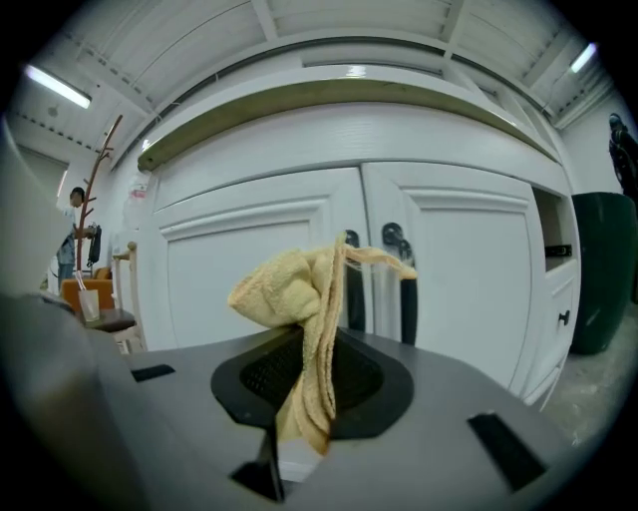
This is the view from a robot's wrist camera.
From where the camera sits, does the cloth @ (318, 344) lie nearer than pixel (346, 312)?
yes

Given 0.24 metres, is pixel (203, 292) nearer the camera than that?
yes

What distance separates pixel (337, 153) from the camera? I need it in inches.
approx. 5.2 inches

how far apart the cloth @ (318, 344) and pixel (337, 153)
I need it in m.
approx. 0.168 metres

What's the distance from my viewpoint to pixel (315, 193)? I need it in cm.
approx. 13.2 centimetres

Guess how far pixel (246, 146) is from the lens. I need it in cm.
approx. 14.5 centimetres

